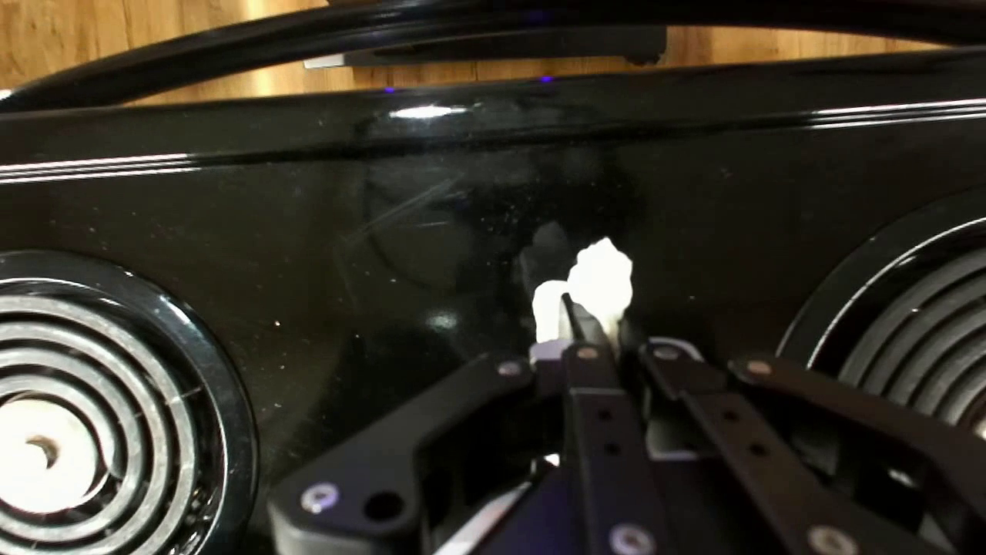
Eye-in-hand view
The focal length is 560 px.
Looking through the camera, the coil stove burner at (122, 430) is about 0.258 m away.
